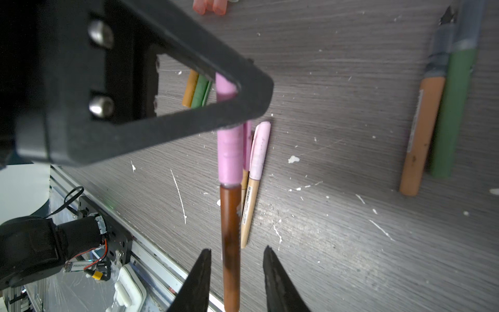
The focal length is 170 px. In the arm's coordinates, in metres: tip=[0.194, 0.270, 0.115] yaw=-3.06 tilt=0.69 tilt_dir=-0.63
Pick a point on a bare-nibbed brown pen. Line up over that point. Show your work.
Bare-nibbed brown pen: pixel (229, 192)
Where the gripper would land: (236, 257)
Gap right in the image ≈ 0.004 m
Gap up in the image ≈ 0.036 m
Image right, in the arm's axes = (cos(yaw), sin(yaw)) = (cos(-3.06), sin(-3.06)) = (-0.997, -0.082)
Image up, in the arm's axes = (-sin(yaw), cos(yaw)) = (0.082, -0.997)
Move = gap right * image right + gap up * image up = 0.004 * (-0.997, -0.082) + 0.036 * (0.082, -0.997) = (-0.001, -0.036) m
Goal = tip + move = (0.194, 0.270) + (-0.001, -0.036) = (0.193, 0.234) m
Length of the move = sqrt((-0.001)^2 + (-0.036)^2) = 0.036 m
Lined up already (within 0.02 m)? 0.036 >= 0.02, so no
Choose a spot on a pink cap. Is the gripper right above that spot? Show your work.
Pink cap: pixel (262, 131)
Where the gripper would land: (236, 257)
Gap right in the image ≈ -0.024 m (as if seen from straight overhead; perspective puts the point's pixel right of the landing spot)
Gap up in the image ≈ 0.072 m
Image right, in the arm's axes = (cos(yaw), sin(yaw)) = (cos(-3.06), sin(-3.06)) = (-0.997, -0.082)
Image up, in the arm's axes = (-sin(yaw), cos(yaw)) = (0.082, -0.997)
Move = gap right * image right + gap up * image up = -0.024 * (-0.997, -0.082) + 0.072 * (0.082, -0.997) = (0.030, -0.070) m
Goal = tip + move = (0.194, 0.270) + (0.030, -0.070) = (0.224, 0.200) m
Length of the move = sqrt(0.030^2 + (-0.070)^2) = 0.076 m
Lined up (within 0.02 m)? 0.076 >= 0.02, so no
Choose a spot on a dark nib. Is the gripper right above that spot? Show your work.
Dark nib: pixel (446, 18)
Where the gripper would land: (236, 257)
Gap right in the image ≈ 0.107 m
Gap up in the image ≈ 0.138 m
Image right, in the arm's axes = (cos(yaw), sin(yaw)) = (cos(-3.06), sin(-3.06)) = (-0.997, -0.082)
Image up, in the arm's axes = (-sin(yaw), cos(yaw)) = (0.082, -0.997)
Move = gap right * image right + gap up * image up = 0.107 * (-0.997, -0.082) + 0.138 * (0.082, -0.997) = (-0.095, -0.146) m
Goal = tip + move = (0.194, 0.270) + (-0.095, -0.146) = (0.099, 0.124) m
Length of the move = sqrt((-0.095)^2 + (-0.146)^2) = 0.174 m
Lined up (within 0.02 m)? 0.174 >= 0.02, so no
